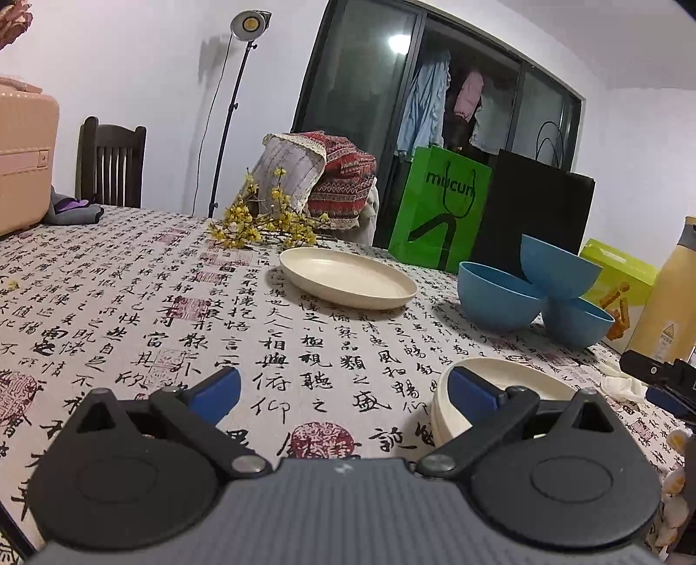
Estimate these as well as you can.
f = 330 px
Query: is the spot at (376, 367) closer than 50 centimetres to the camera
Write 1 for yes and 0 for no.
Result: 1
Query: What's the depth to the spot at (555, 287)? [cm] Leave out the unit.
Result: 42.2
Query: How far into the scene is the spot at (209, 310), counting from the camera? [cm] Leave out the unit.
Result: 31.4
